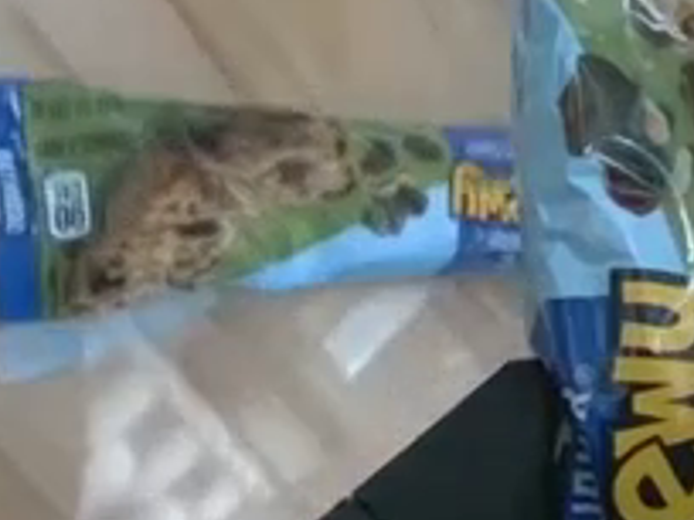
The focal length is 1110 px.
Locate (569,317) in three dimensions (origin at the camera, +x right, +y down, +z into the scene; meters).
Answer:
(0.018, 0.005, 0.089)

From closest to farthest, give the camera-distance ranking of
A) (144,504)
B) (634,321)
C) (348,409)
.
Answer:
(634,321) → (144,504) → (348,409)

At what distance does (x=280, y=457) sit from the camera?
8.82 inches

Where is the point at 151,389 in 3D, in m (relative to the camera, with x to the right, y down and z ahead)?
(-0.034, 0.023, 0.214)

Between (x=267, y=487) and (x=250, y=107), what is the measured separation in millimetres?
74

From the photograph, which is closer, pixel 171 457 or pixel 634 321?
pixel 634 321

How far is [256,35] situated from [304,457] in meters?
0.09

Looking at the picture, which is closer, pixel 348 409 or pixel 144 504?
pixel 144 504

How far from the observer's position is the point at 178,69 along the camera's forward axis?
226mm

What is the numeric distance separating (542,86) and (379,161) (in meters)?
0.13

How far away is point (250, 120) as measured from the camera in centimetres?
21.9

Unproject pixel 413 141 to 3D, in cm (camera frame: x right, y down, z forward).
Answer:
(1.4, -2.4, 22.6)

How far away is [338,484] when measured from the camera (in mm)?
228

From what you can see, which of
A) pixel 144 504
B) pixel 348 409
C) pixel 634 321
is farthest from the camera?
pixel 348 409

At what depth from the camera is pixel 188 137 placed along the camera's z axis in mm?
215

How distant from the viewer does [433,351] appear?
24.3 cm

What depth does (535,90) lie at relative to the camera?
0.09 m

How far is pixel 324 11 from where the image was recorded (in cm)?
24.3

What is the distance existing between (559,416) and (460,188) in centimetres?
13.8

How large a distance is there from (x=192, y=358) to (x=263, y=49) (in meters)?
0.07

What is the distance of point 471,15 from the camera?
0.26 m

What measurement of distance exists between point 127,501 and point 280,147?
0.228ft
